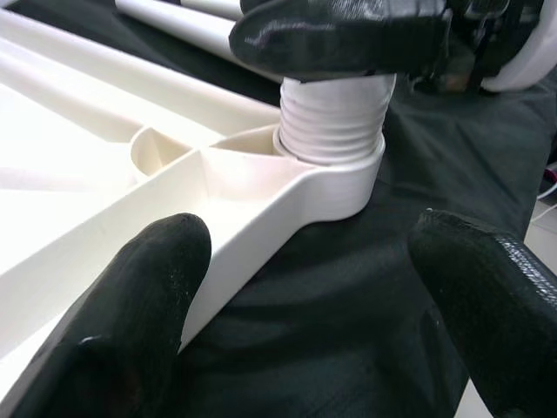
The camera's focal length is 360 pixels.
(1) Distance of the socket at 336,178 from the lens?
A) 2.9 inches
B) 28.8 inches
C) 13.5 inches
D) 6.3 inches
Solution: D
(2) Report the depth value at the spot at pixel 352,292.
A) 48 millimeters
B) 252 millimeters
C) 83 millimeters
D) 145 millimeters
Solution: D
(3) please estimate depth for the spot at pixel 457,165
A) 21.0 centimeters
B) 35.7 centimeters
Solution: A
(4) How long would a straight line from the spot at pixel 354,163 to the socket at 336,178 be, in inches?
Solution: 0.5 inches
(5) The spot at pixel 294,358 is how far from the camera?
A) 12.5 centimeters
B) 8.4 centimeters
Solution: A
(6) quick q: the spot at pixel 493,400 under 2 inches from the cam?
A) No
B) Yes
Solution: A
